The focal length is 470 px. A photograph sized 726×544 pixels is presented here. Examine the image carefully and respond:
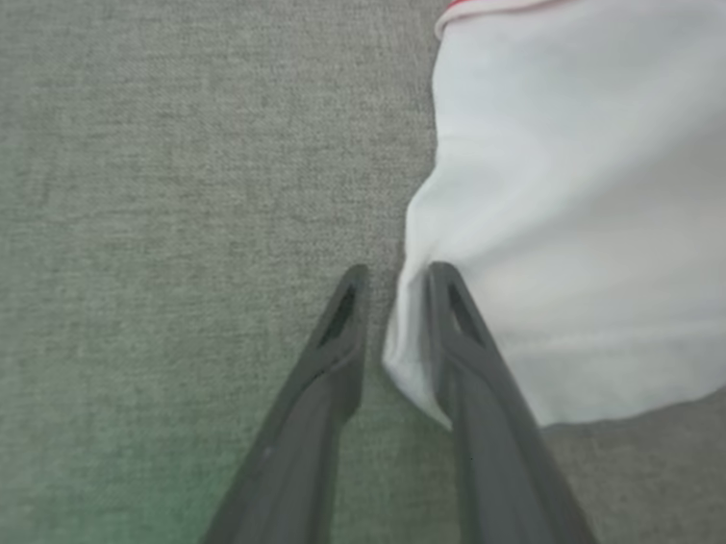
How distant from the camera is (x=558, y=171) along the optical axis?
4.24 inches

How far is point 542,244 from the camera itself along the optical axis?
10.5 centimetres

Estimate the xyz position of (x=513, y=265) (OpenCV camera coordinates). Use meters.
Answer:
(0.035, -0.001, 0.104)

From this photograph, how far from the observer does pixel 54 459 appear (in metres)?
0.092

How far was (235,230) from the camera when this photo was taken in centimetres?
10.7

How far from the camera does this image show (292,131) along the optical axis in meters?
0.115

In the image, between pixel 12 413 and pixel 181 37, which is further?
pixel 181 37

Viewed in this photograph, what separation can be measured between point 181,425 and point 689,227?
12.0cm

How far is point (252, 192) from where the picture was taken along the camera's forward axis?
11.0 cm

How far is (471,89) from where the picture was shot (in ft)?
0.394

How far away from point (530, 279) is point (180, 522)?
8.8 centimetres

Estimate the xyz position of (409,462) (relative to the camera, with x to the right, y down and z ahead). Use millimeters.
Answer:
(10, 39, 95)

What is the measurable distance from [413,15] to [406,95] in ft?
0.097

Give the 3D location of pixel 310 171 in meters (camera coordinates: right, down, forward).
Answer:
(-0.012, -0.024, 0.112)

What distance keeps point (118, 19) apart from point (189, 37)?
0.82 inches

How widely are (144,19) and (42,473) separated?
113mm

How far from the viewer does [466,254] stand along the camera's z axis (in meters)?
0.104

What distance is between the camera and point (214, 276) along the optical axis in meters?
0.103

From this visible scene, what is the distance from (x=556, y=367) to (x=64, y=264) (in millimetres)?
109

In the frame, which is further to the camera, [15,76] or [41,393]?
[15,76]

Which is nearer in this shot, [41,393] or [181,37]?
[41,393]
